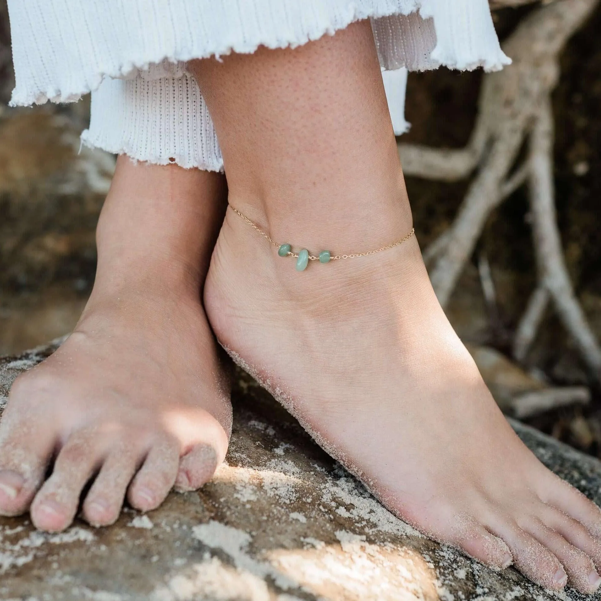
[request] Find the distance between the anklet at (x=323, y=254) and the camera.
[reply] It's 0.363 meters away.
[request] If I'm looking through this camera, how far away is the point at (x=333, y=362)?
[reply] It's 0.371 meters away.
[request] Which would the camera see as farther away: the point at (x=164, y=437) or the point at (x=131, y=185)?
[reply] The point at (x=131, y=185), I'd say.
